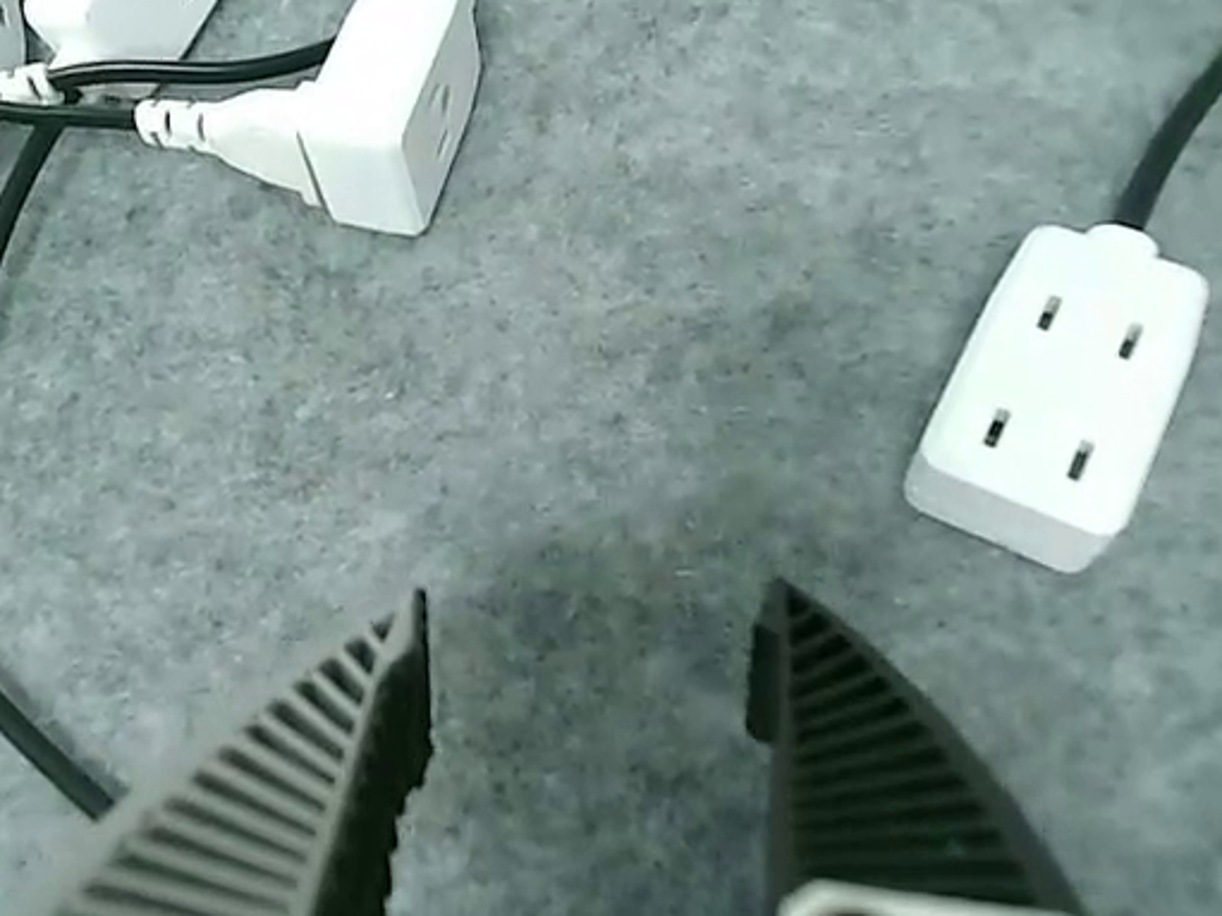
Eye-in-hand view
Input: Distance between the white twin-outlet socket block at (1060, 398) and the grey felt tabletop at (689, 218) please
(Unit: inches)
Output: 3.1 inches
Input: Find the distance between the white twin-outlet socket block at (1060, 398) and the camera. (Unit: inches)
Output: 6.3 inches
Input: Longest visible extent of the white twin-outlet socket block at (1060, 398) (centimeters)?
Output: 5.6 centimeters
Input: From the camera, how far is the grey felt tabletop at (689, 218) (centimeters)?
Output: 20.9 centimeters
